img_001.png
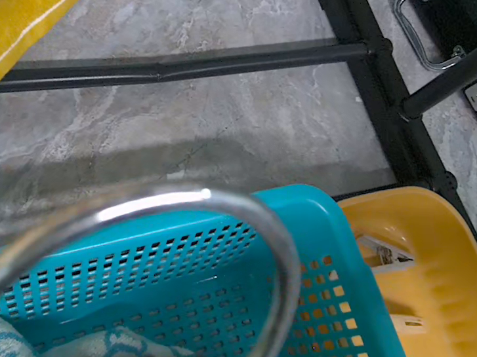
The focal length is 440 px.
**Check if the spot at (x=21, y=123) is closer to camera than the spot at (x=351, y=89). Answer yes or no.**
yes

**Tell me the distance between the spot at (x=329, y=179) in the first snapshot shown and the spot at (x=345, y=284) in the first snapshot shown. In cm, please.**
16.1

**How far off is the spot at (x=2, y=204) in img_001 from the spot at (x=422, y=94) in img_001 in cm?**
41.2

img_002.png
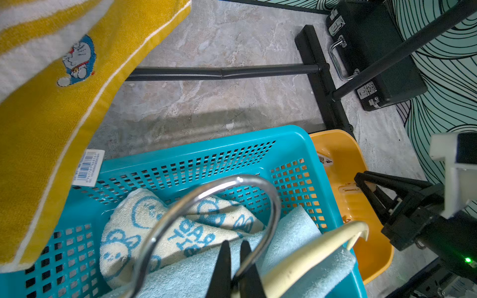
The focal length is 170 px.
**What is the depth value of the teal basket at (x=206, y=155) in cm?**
21.3

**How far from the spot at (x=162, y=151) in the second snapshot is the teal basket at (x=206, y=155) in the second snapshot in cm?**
5.1

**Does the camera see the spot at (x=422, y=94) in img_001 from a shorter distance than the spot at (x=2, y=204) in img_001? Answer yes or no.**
no

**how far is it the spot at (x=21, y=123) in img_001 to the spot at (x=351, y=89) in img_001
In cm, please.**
36.4

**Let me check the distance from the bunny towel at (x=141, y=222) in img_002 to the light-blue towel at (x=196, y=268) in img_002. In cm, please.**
8.6

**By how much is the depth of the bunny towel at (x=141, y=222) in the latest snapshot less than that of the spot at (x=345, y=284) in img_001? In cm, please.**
12.8

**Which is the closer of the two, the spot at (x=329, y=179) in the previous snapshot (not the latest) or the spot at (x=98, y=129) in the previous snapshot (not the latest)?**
spot at (x=98, y=129) in the previous snapshot (not the latest)

